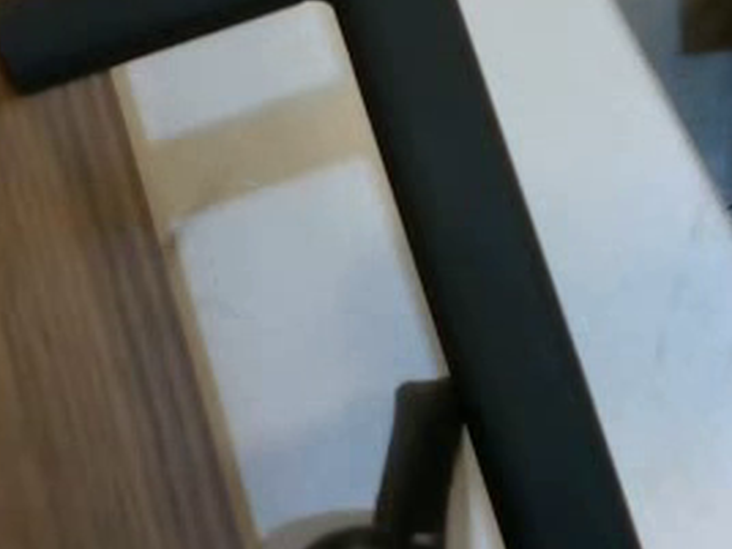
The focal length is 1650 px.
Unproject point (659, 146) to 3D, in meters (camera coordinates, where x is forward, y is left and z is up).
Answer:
(0.273, -0.049, 0.021)

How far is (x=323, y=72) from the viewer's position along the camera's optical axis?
0.926 feet

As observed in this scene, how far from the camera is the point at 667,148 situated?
0.273 metres

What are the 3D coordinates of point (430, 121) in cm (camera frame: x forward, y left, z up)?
(18.5, -0.7, 1.7)

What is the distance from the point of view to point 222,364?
0.279 m

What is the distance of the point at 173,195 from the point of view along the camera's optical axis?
0.933ft

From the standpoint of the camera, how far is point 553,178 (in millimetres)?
273

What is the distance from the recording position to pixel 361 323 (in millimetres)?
275

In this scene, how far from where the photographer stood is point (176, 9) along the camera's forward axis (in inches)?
7.93

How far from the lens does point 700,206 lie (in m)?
0.271

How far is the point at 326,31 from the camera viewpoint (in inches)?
11.12

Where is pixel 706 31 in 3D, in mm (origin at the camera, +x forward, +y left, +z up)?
(915, -192, 137)
